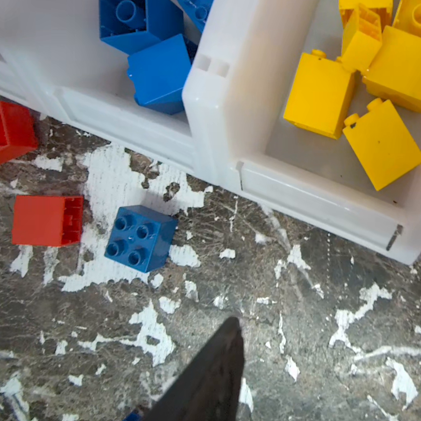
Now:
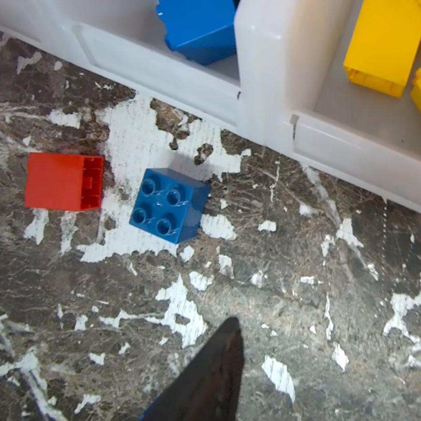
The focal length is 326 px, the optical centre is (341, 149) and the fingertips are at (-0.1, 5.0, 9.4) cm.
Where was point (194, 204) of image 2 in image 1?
[162, 237]
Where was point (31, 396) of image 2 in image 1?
[13, 419]
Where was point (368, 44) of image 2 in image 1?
[302, 100]
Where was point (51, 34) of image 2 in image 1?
[36, 96]
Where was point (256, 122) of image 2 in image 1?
[209, 168]
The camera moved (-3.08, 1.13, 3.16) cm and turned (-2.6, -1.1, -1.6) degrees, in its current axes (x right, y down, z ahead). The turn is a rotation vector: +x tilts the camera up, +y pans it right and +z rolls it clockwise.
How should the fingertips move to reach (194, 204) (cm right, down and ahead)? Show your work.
Same point in image 1: (162, 237)
Lens distortion: small
With the camera's turn undone = (162, 237) rotated by (2.6, 1.1, 1.6) degrees = (170, 216)
Parallax in x = 170 - 194 = -24 px
Pixels from centre = 170 - 341 = -171 px
Depth = (focal length * move right - pixels from centre * move ahead) / parallax = (326 * (-3.08) - (-171) * 3.16) / (-24) = (-1004.08 - (-540.36)) / (-24) = -463.72 / (-24) = 19.3 cm
Right of the camera ≈ -8.7 cm
Down from the camera ≈ 3.0 cm
From the fingertips = (right, down, depth) - fingertips = (-8.7, 3.0, 19.3) - (-0.1, 5.0, 9.4) = (-8.6, -2.0, 9.9) cm
Would closing now pinch that exact spot? no
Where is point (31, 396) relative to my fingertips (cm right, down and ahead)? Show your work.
Same point in image 1: (13, 419)
Lens distortion: small, but non-square pixels can throw off triangulation
Estimated depth ≈ 21.0 cm
Right of the camera ≈ -20.2 cm
Down from the camera ≈ 15.0 cm
From the fingertips = (right, down, depth) - fingertips = (-20.2, 15.0, 21.0) - (-0.1, 5.0, 9.4) = (-20.1, 10.0, 11.6) cm
Would closing now pinch that exact spot? no
